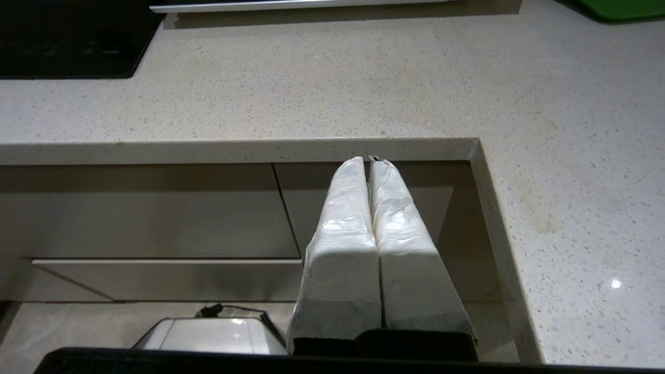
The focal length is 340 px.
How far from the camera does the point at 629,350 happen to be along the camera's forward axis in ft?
0.748

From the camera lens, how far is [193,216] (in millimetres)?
509

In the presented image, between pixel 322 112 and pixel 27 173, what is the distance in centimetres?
38.6

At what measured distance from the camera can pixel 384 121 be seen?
0.348 m

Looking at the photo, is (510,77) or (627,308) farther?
(510,77)

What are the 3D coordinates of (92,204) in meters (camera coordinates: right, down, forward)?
(-0.350, 0.022, 0.483)

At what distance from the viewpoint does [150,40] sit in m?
0.458

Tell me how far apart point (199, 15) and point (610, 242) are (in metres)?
0.554

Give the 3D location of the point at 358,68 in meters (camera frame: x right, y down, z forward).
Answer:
(0.031, -0.143, 0.395)

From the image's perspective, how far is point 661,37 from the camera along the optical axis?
38.2 cm

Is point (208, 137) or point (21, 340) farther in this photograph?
point (21, 340)

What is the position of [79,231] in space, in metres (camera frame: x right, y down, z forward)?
(-0.431, 0.071, 0.564)

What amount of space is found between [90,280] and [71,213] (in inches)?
15.37

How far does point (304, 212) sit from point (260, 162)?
0.447 ft

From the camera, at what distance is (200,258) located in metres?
0.661

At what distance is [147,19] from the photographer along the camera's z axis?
1.590ft

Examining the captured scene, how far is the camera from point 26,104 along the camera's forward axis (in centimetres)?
41.0

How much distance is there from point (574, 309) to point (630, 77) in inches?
11.04

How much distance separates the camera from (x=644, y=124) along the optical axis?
0.327m

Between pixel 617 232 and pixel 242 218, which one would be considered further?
pixel 242 218

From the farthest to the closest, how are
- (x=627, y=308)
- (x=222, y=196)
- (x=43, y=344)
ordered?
(x=43, y=344) > (x=222, y=196) > (x=627, y=308)

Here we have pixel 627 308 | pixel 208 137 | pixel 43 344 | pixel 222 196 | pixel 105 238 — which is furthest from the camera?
pixel 43 344

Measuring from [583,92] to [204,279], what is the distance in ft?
2.538
